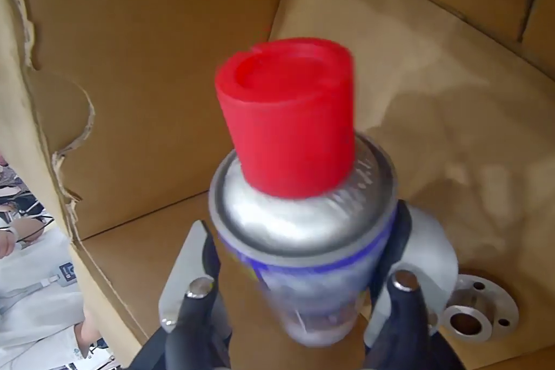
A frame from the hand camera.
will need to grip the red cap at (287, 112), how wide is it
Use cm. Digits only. 3.2
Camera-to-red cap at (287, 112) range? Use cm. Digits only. 5.5
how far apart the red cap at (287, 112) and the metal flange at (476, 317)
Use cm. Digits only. 17.5
